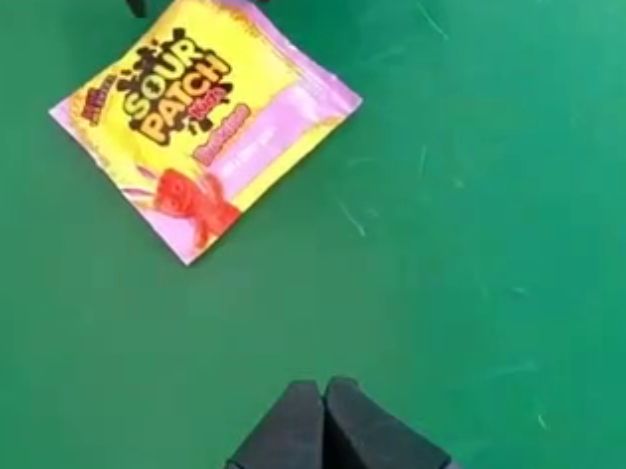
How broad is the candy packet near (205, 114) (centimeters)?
8.0
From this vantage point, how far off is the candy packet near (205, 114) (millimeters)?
227
